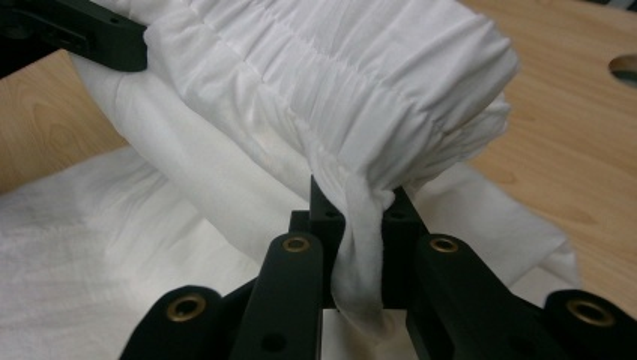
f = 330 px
The range from the camera to the spot at pixel (636, 171) is 22 cm.
Going straight from the spot at pixel (571, 128) to the spot at pixel (448, 75) covers 24 cm.
The spot at pixel (340, 239) lies at roughly 8 cm from the camera.
From where the picture was taken, the spot at pixel (343, 191) is about 8 cm away.
Straight-line distance, the spot at pixel (141, 81) to the spot at pixel (340, 239): 11 cm.
Between the spot at pixel (571, 128) and the spot at pixel (401, 84), the greater distance from the camera belongs to the spot at pixel (571, 128).
The distance from the spot at pixel (343, 191) to the spot at pixel (401, 84) is 3 cm.
